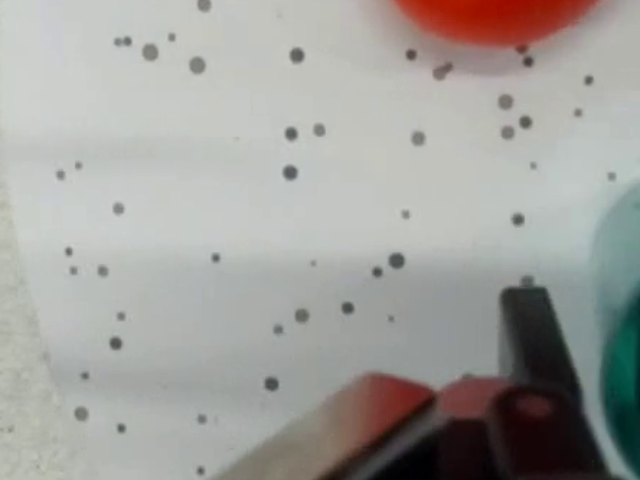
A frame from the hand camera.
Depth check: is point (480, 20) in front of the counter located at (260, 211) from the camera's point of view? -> Yes.
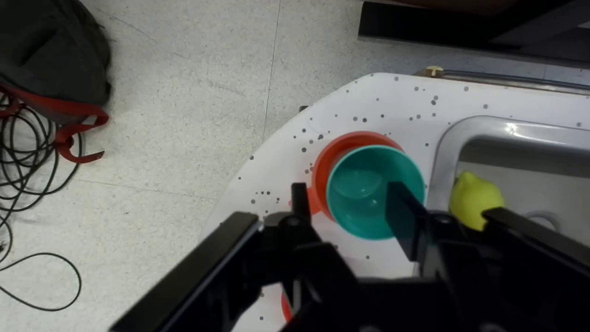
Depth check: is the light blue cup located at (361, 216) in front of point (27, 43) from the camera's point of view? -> Yes.
